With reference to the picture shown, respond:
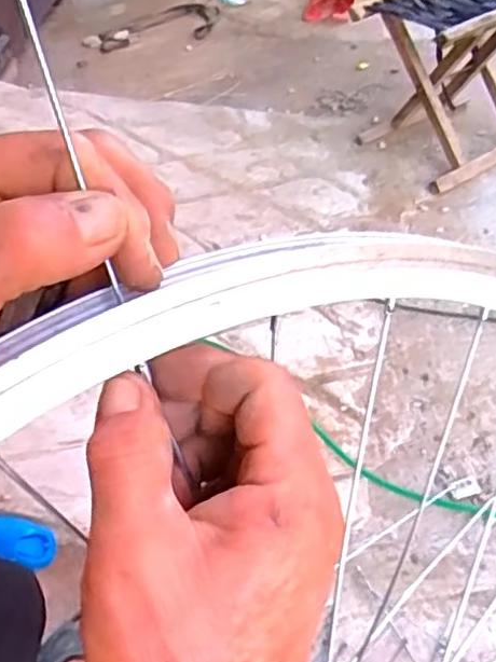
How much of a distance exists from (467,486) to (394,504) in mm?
91

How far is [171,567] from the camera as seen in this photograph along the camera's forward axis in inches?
7.25

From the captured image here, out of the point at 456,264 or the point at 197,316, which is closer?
the point at 197,316

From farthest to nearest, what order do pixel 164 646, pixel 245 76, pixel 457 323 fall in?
1. pixel 245 76
2. pixel 457 323
3. pixel 164 646

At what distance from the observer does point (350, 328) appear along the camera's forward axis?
1.03 meters

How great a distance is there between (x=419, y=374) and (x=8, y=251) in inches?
32.69

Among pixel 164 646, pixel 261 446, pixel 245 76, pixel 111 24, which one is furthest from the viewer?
pixel 111 24

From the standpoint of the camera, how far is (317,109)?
155.2cm

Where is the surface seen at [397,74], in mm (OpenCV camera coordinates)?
(354, -607, 1608)

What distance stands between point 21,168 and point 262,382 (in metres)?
0.10

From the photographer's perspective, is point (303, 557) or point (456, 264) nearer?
point (303, 557)

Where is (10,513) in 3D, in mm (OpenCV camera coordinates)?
(-264, 203, 759)

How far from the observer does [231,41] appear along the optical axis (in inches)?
74.90

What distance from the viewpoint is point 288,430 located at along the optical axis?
21.0 cm

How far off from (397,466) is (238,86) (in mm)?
1150

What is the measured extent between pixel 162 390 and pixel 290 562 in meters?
0.07

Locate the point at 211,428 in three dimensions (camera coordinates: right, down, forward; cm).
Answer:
(-1.3, 3.5, 24.3)

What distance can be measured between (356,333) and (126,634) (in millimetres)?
866

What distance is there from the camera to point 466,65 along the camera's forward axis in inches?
50.51

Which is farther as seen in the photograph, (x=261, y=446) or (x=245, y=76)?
(x=245, y=76)

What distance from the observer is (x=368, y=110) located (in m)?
1.53

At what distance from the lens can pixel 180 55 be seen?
75.25 inches

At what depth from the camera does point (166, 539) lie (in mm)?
188
